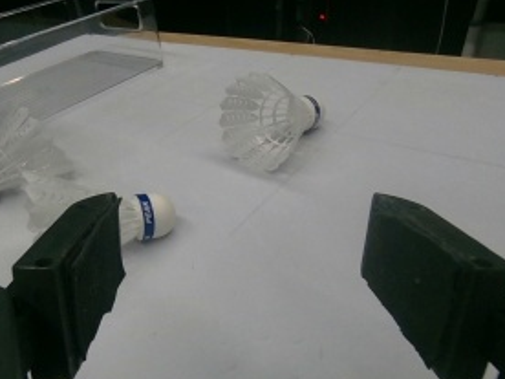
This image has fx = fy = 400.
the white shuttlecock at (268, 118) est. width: 2.4 inches
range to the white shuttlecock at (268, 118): 10.6 inches
